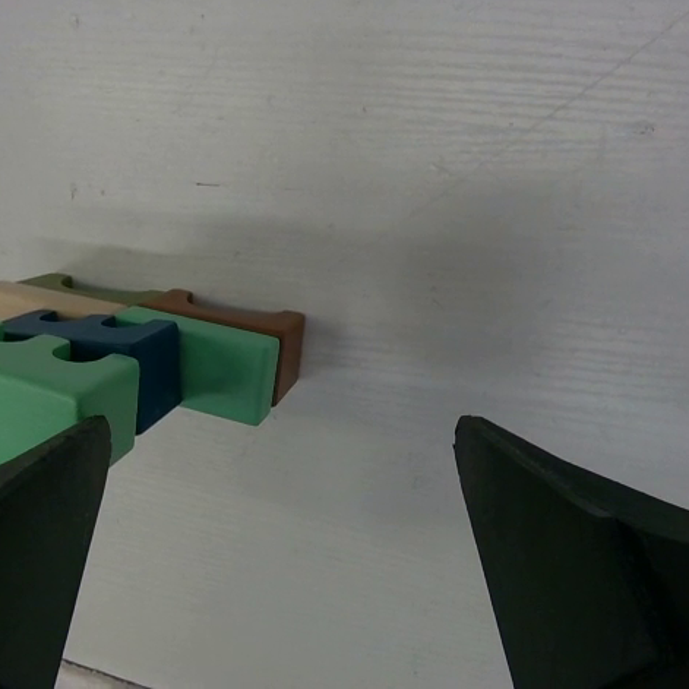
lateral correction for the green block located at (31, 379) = left
